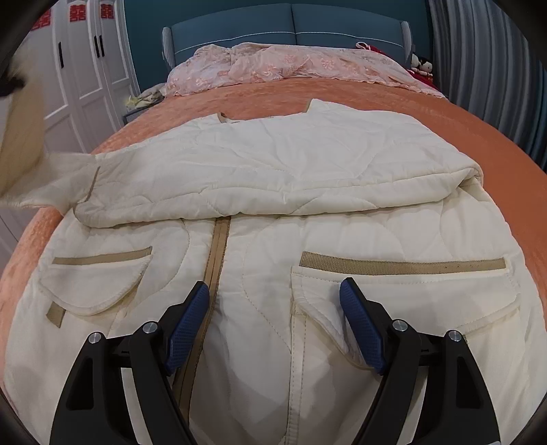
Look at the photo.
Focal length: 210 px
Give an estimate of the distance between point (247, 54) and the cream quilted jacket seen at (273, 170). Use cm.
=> ~119 cm
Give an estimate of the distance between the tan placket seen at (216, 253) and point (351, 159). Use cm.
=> ~14 cm
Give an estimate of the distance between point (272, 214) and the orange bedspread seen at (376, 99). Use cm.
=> ~61 cm
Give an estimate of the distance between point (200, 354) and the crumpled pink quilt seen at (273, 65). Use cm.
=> ~119 cm
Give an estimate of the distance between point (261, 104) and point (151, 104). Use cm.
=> ~128 cm
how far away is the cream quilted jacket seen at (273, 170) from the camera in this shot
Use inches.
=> ~7 in
